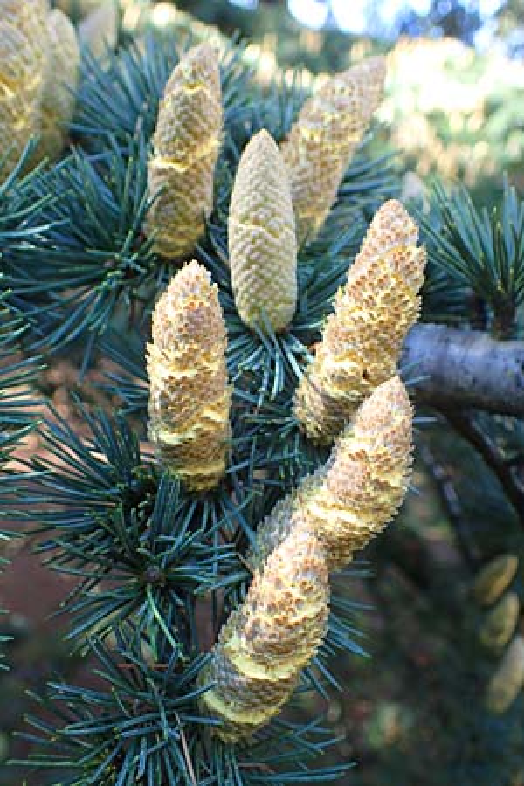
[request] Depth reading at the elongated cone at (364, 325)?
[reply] The depth is 0.246m.
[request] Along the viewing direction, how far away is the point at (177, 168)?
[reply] It's roughly 0.278m from the lens.
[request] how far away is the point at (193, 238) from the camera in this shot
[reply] 0.291m, roughly.
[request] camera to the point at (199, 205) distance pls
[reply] That's 0.285m.
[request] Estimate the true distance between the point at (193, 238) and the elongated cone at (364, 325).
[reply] My estimate is 0.061m.
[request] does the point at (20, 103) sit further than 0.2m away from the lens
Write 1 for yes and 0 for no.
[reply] 1
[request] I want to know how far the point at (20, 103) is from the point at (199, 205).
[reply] That's roughly 0.046m.
